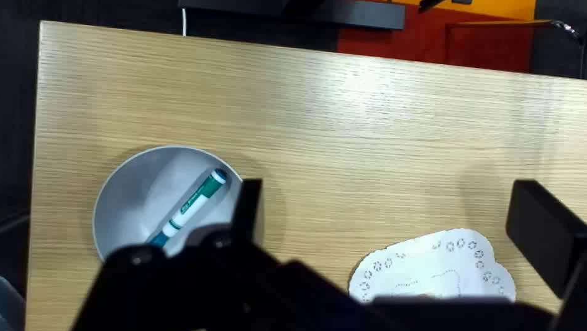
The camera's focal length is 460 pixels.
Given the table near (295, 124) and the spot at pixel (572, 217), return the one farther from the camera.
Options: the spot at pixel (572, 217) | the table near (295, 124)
the table near (295, 124)
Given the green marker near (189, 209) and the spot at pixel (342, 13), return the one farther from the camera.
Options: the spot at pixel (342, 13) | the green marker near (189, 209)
the spot at pixel (342, 13)
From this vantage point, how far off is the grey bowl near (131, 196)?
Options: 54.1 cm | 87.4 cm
54.1 cm
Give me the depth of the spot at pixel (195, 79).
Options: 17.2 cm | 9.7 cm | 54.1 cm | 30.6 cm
54.1 cm
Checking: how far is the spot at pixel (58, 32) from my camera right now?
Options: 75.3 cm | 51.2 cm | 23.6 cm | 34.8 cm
51.2 cm
